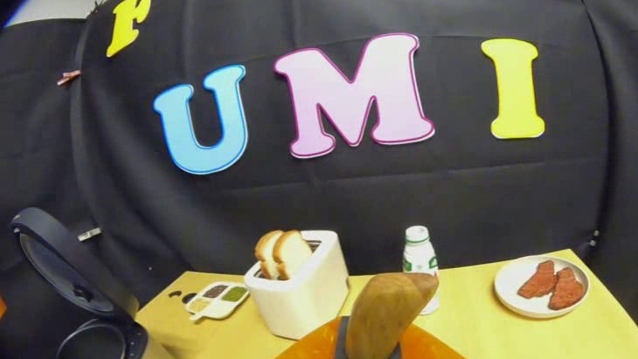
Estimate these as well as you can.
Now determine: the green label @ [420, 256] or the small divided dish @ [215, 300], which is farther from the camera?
small divided dish

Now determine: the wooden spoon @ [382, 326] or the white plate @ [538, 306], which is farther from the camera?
white plate

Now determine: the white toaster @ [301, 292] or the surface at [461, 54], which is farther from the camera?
surface at [461, 54]

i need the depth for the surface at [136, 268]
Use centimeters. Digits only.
84.5

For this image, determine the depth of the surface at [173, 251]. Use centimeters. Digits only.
85.0

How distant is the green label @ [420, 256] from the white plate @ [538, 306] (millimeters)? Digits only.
272

